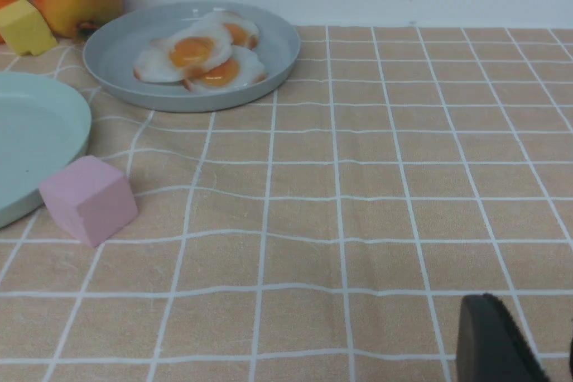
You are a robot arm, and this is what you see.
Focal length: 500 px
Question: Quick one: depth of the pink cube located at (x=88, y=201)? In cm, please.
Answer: The depth is 30.2 cm.

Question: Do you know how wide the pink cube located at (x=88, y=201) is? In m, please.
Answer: Probably around 0.056 m.

